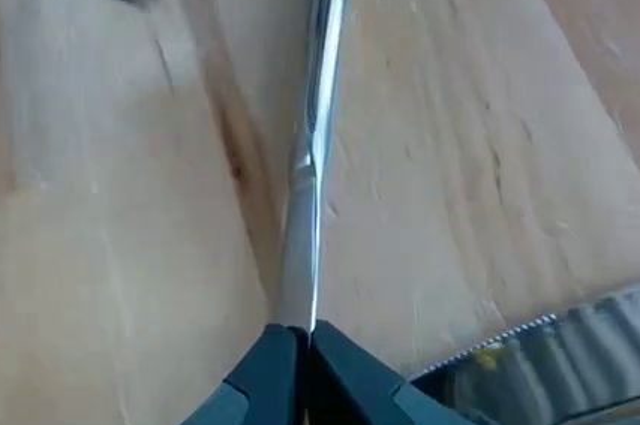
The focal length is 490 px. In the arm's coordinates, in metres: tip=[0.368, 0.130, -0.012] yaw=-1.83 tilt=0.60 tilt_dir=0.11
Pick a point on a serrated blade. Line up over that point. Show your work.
Serrated blade: pixel (616, 341)
Going straight down, the gripper lands at: (303, 342)
Offset right in the image ~ 0.063 m
Offset up in the image ~ -0.001 m
Image right, in the arm's axes = (cos(yaw), sin(yaw)) = (cos(-1.83), sin(-1.83)) = (-0.256, -0.967)
Image up, in the arm's axes = (-sin(yaw), cos(yaw)) = (0.967, -0.256)
Move = offset right * image right + offset up * image up = 0.063 * (-0.256, -0.967) + (-0.001) * (0.967, -0.256) = (-0.017, -0.061) m
New position = tip + move = (0.368, 0.130) + (-0.017, -0.061) = (0.351, 0.069) m
Distance to move = sqrt((-0.017)**2 + (-0.061)**2) = 0.063 m
Lined up already (within 0.02 m)? 0.063 >= 0.02, so no
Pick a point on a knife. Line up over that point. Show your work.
Knife: pixel (300, 289)
Going straight down, the gripper lands at: (303, 342)
Offset right in the image ~ 0.000 m
Offset up in the image ~ 0.011 m
Image right, in the arm's axes = (cos(yaw), sin(yaw)) = (cos(-1.83), sin(-1.83)) = (-0.256, -0.967)
Image up, in the arm's axes = (-sin(yaw), cos(yaw)) = (0.967, -0.256)
Move = offset right * image right + offset up * image up = 0.000 * (-0.256, -0.967) + 0.011 * (0.967, -0.256) = (0.011, -0.003) m
New position = tip + move = (0.368, 0.130) + (0.011, -0.003) = (0.379, 0.127) m
Distance to move = sqrt(0.011**2 + (-0.003)**2) = 0.011 m
Lined up already (within 0.02 m)? 0.011 < 0.02, so yes
